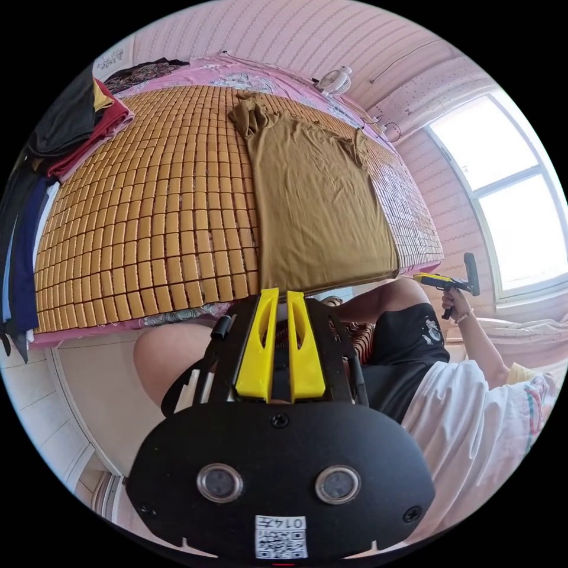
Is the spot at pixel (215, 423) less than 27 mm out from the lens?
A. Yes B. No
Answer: B. No
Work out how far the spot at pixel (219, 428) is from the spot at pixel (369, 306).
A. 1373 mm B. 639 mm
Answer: B. 639 mm
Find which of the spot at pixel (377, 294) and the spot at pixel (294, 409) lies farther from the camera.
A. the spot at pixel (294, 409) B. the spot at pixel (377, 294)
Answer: B. the spot at pixel (377, 294)
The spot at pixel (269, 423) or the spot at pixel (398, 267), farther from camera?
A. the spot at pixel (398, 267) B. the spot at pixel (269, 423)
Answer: A. the spot at pixel (398, 267)
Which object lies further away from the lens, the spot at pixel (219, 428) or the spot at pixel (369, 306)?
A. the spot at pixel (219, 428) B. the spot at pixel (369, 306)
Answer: B. the spot at pixel (369, 306)
